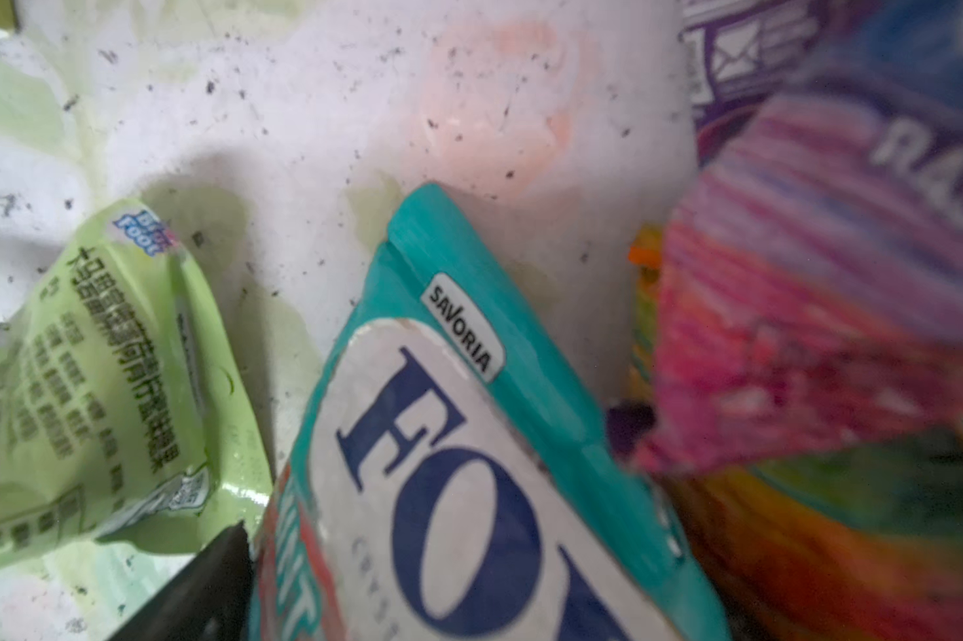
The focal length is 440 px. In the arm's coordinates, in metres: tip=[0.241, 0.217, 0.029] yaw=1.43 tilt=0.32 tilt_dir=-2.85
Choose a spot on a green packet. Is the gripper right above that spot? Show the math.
Green packet: at (70, 422)
Spot straight below the gripper: (445, 496)
Gap right in the image ≈ -0.066 m
Gap up in the image ≈ 0.031 m
Image right, in the arm's axes = (cos(yaw), sin(yaw)) = (cos(1.43), sin(1.43)) = (0.140, 0.990)
Image up, in the arm's axes = (-sin(yaw), cos(yaw)) = (-0.990, 0.140)
Move = gap right · image right + gap up · image up = -0.066 · (0.140, 0.990) + 0.031 · (-0.990, 0.140) = (-0.040, -0.061) m
Target = tip + move = (0.241, 0.217) + (-0.040, -0.061) = (0.201, 0.156) m
Distance to move = √((-0.040)² + (-0.061)²) = 0.073 m
Lined up (within 0.02 m)? 0.073 ≥ 0.02, so no
